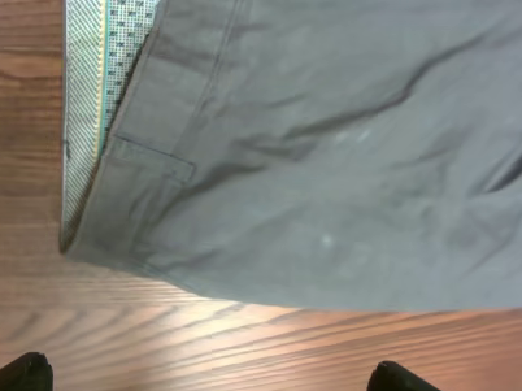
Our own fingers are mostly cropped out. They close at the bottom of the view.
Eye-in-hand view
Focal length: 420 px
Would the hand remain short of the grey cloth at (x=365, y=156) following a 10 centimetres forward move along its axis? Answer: yes
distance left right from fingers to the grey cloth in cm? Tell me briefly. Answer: That's 9.8 centimetres to the right.
